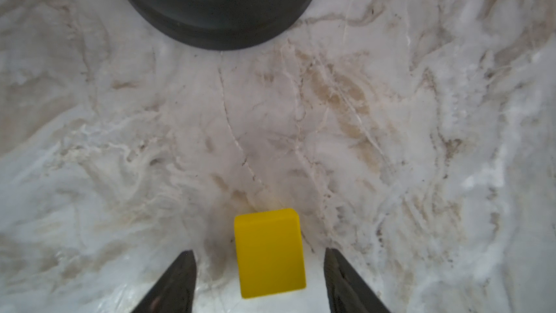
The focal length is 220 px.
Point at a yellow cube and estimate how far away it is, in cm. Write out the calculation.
Position in the image: (269, 241)
Edges: (237, 256), (302, 249)
Apparent size = sqrt((302 - 237)^2 + (256 - 249)^2) = 65 px
Real size: about 2.7 cm
Depth = focal length * real size / apparent size = 220 * 2.7 / 65 = 9.1 cm
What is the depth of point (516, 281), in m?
0.121
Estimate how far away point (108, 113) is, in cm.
11.0
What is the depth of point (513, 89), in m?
0.127
